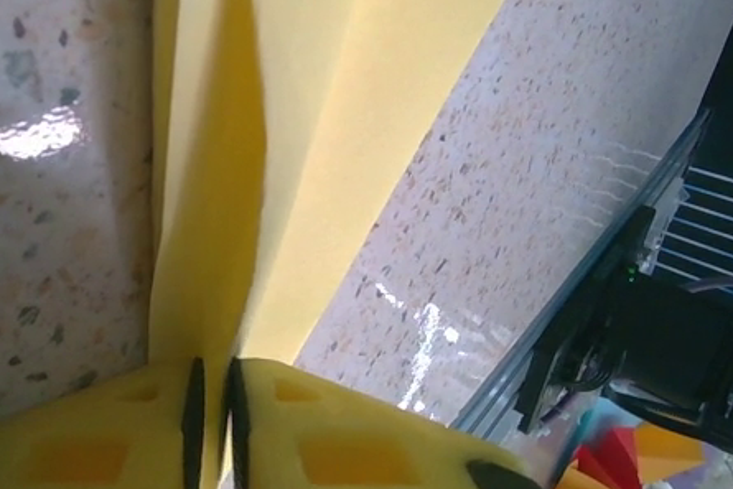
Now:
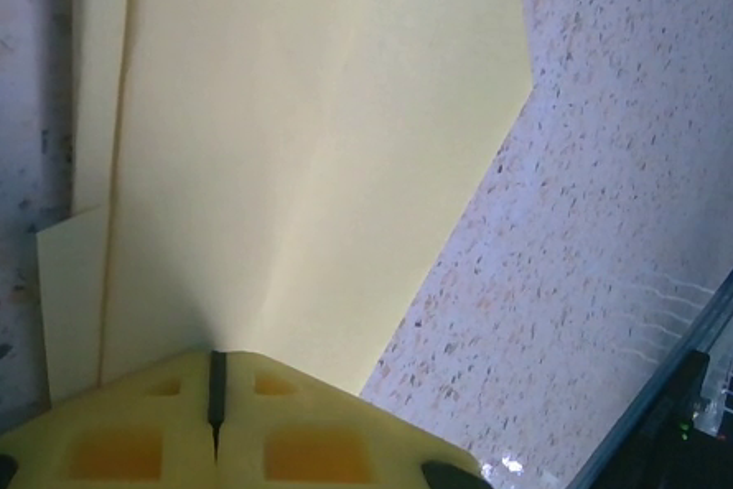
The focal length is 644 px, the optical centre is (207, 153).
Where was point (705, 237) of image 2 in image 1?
[656, 110]
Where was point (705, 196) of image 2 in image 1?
[663, 69]
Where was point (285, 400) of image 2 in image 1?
on the gripper
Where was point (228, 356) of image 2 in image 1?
on the gripper
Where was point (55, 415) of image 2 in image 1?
on the gripper
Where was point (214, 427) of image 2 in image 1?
on the gripper
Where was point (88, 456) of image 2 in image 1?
on the gripper
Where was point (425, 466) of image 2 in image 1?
on the gripper
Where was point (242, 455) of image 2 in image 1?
on the gripper
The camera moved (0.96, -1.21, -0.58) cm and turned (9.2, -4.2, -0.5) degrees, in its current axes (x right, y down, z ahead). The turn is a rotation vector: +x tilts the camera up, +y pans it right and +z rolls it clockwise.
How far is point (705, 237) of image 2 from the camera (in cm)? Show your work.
In image 1: (656, 110)
Lens distortion: too large to triangulate
Depth ≈ 36.1 cm
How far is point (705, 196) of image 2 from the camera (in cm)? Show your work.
In image 1: (663, 69)
Lens distortion: too large to triangulate
Depth ≈ 33.0 cm
